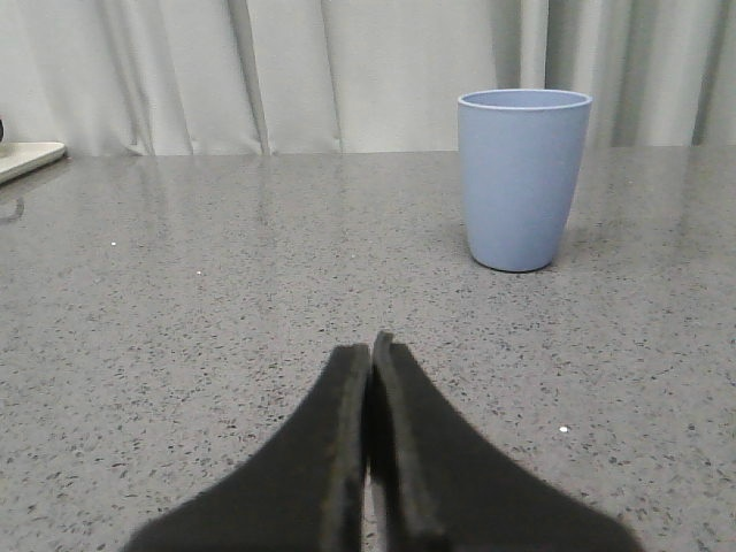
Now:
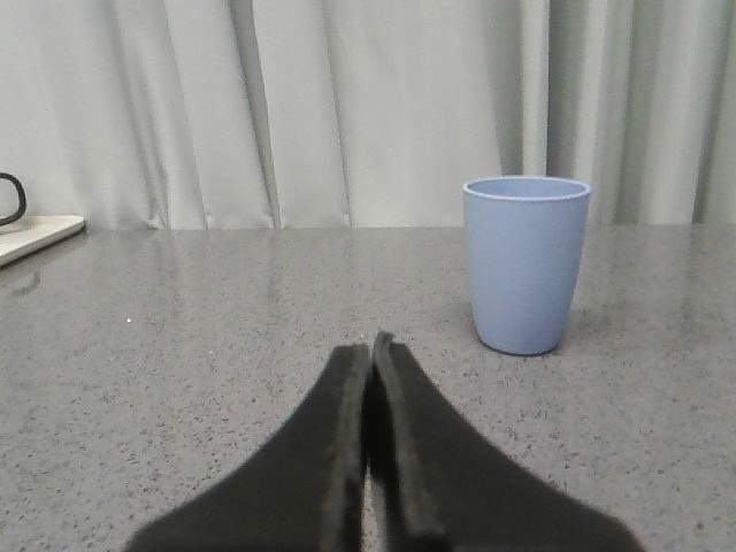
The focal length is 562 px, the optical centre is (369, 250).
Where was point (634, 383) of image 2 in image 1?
[628, 296]
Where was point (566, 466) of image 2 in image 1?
[558, 374]
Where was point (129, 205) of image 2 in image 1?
[111, 131]
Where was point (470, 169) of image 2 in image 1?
[466, 89]
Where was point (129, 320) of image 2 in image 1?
[114, 243]
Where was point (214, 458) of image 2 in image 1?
[203, 372]
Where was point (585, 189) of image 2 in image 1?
[586, 99]
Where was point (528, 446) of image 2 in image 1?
[520, 356]
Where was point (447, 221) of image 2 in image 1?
[441, 145]
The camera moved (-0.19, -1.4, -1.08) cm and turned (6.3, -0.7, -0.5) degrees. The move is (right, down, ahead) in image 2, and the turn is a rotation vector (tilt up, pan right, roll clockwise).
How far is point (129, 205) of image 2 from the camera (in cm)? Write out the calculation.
Same point in image 1: (111, 131)
Lens distortion: small
Corrected for the turn = (111, 131) rotated by (-6.3, 0.7, 0.5) degrees = (124, 193)
Shift in y = 193 - 205 = -12 px
Pixels from centre = 193 - 250 = -57 px
Depth = (focal length * move down - pixels from centre * move ahead) / shift = (562 * (-1.4) - (-57) * (-1.08)) / (-12) = (-786.8 - 61.56) / (-12) = -848.36 / (-12) = 70.7 cm
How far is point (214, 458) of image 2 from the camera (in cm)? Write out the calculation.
Same point in image 1: (203, 372)
Lens distortion: small
Corrected for the turn = (203, 372) rotated by (-6.3, 0.7, 0.5) degrees = (204, 437)
Shift in y = 437 - 458 = -21 px
Pixels from centre = 437 - 250 = 187 px
Depth = (focal length * move down - pixels from centre * move ahead) / shift = (562 * (-1.4) - 187 * (-1.08)) / (-21) = (-786.8 - (-201.96)) / (-21) = -584.84 / (-21) = 27.8 cm
